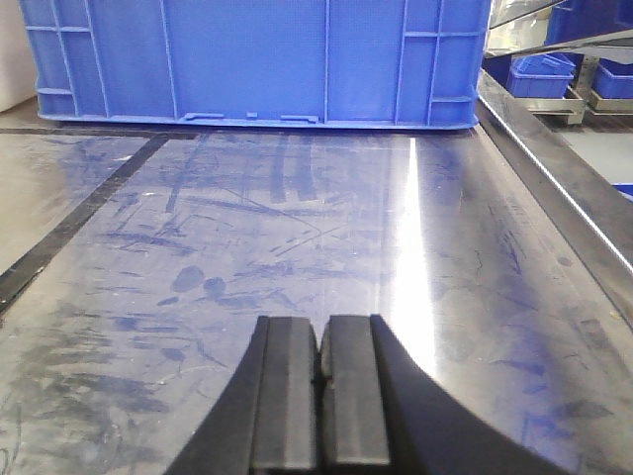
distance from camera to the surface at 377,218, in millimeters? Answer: 315 mm
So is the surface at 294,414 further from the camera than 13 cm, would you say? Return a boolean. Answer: false
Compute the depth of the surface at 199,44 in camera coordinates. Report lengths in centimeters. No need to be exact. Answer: 42 cm
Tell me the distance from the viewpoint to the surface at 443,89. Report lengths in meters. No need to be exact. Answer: 0.43 m
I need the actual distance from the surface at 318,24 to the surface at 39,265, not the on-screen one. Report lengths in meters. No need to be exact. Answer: 0.28 m
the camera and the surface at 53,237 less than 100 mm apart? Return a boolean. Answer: false
